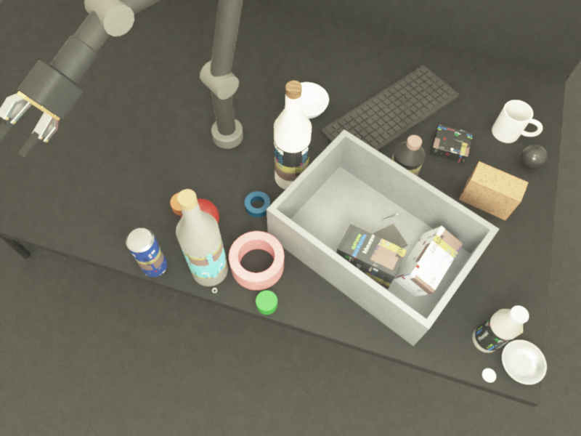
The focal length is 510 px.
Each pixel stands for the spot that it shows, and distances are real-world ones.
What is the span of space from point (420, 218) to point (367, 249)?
18.5 centimetres

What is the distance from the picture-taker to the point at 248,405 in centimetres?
159.0

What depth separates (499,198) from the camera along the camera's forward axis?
1093 mm

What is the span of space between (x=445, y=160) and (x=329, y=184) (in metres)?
0.292

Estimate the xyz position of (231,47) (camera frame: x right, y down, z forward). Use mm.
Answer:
(-116, -332, 989)

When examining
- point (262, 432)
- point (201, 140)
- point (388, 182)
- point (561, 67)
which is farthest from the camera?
point (262, 432)

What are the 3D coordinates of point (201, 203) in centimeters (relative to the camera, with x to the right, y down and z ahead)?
(-18.8, -3.0, 106.9)

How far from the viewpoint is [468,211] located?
1.015m

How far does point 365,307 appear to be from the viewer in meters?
1.031

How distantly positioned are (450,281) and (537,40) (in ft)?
2.297

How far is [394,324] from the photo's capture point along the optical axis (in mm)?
991

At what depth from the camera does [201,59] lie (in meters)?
1.361

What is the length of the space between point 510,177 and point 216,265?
65.6 cm

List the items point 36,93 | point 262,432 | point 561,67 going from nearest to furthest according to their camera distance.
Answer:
point 36,93 → point 561,67 → point 262,432

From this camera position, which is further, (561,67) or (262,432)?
(262,432)

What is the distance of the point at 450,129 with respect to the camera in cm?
122.4

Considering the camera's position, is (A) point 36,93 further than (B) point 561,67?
No

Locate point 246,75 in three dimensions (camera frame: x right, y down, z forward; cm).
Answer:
(-11.6, -37.4, 133.6)

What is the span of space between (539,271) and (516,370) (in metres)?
0.231

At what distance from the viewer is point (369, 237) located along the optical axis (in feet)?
3.389

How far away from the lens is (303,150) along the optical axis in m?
1.047

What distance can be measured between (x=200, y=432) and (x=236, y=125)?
0.951 metres
